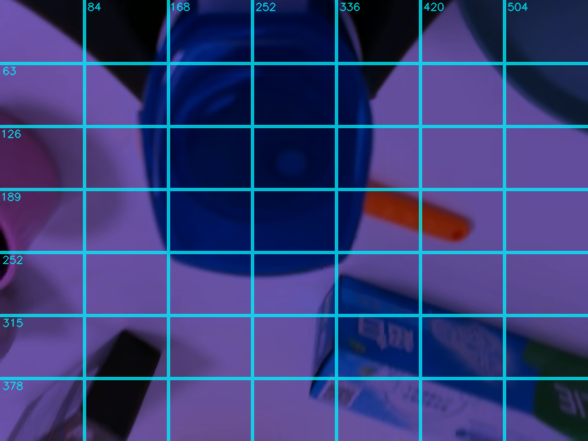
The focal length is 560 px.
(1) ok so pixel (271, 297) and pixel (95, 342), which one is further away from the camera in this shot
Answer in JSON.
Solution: {"estimate": "pixel (95, 342)"}
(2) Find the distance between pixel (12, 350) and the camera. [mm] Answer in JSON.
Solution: {"estimate_mm": 434}
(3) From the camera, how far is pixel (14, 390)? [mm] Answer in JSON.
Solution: {"estimate_mm": 474}
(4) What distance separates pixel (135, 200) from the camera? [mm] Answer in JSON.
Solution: {"estimate_mm": 320}
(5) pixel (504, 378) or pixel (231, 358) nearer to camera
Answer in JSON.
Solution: {"estimate": "pixel (504, 378)"}
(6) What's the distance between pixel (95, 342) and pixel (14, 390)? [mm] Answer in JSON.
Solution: {"estimate_mm": 119}
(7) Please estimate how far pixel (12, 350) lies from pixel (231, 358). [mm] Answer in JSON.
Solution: {"estimate_mm": 174}
